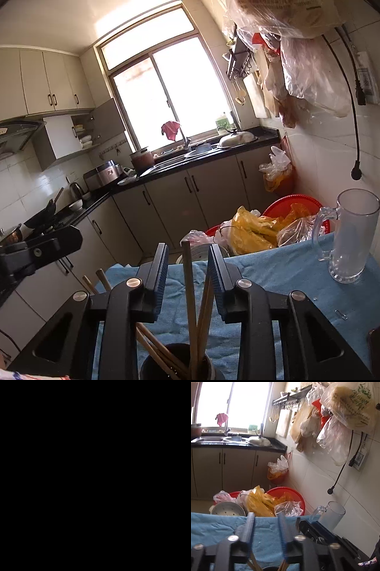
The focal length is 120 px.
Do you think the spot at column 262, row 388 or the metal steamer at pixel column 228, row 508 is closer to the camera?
the metal steamer at pixel column 228, row 508
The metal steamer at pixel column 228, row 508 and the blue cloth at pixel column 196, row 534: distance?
0.44m
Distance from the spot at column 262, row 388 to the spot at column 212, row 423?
0.96m
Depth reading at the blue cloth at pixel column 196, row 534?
0.27m
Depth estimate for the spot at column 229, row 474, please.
1.25m
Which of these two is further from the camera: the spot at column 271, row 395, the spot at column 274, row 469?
the spot at column 271, row 395
